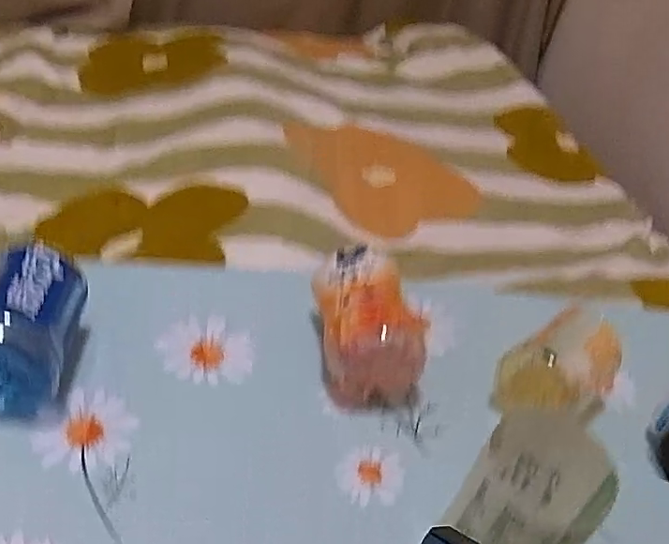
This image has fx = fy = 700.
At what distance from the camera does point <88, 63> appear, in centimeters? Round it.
118 cm
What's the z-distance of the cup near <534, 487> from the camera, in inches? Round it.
11 in
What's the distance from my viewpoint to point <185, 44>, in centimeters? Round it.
124 cm
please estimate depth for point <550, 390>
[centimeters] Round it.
41 cm
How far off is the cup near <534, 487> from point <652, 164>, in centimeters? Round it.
115 cm
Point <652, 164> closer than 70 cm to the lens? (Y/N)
N
